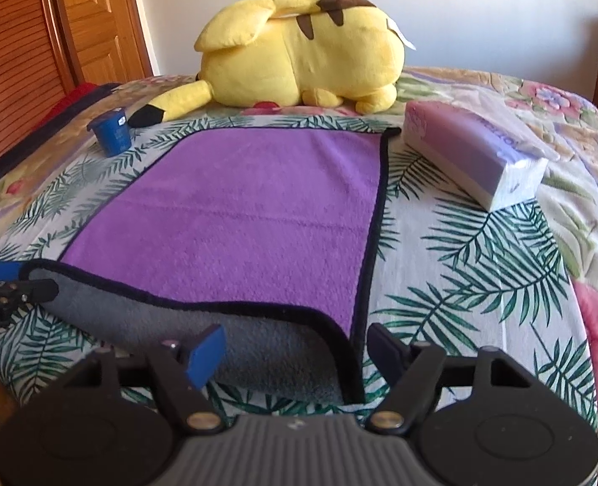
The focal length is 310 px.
What's the distance to the spot at pixel (46, 262) from the camera position? Measure in cm.

19.9

Looking at this photo, is the spot at pixel (190, 405) or the spot at pixel (298, 368) farther from where the picture was taken?

spot at pixel (298, 368)

hey which is further back, the spot at pixel (279, 7) or the spot at pixel (446, 316)

spot at pixel (279, 7)

How much more distant than the spot at pixel (109, 102) is the spot at pixel (179, 32)? Measure in cm.

74.5

how far apart the spot at pixel (279, 7) and the spot at pixel (109, 102)
Measure in cm.

52.7

